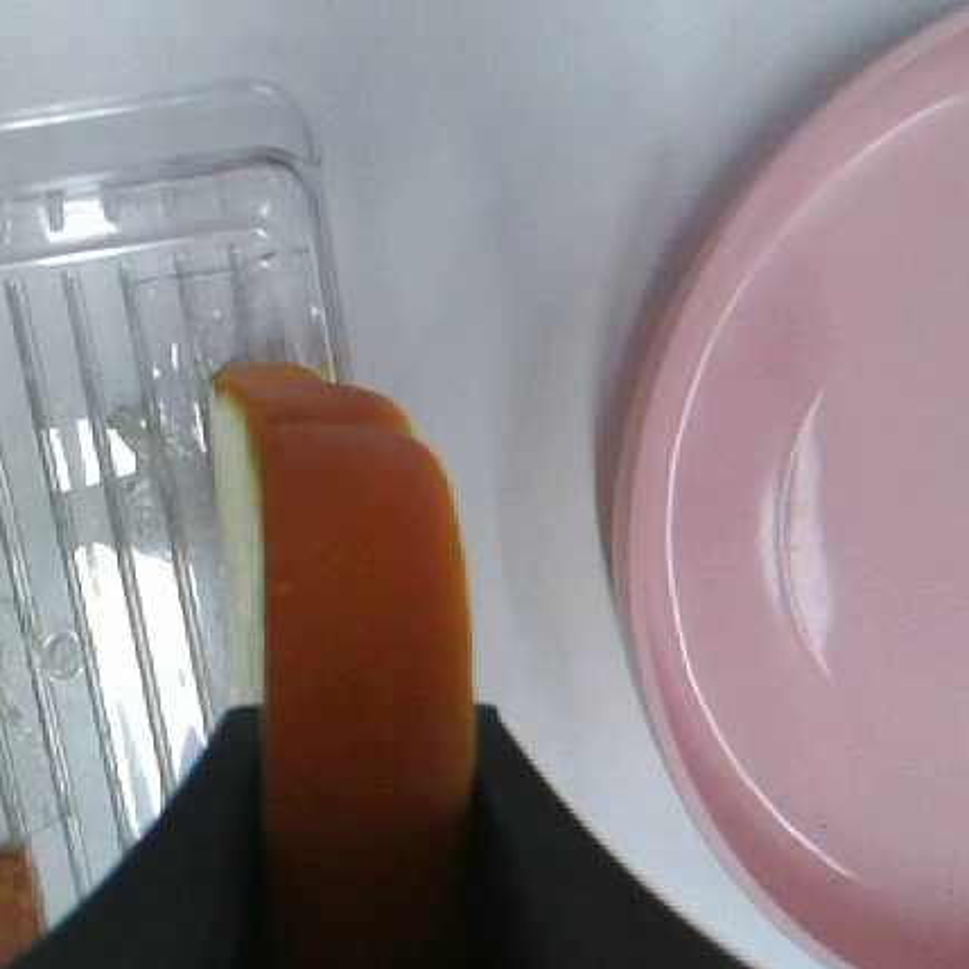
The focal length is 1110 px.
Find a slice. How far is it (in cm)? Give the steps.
Location: (339, 520)
Endpoints: (265, 730), (470, 711)
Size in pixels = sqrt((470 - 265)^2 + (730 - 711)^2) = 206 px
Real size: about 1.7 cm
Depth = focal length * real size / size in pixels = 1110 * 1.7 / 206 = 9.2 cm
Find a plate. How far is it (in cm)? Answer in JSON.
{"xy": [845, 547], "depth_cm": 23.9}
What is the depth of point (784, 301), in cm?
22.8
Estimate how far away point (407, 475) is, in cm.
10.0
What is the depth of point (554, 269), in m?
0.231
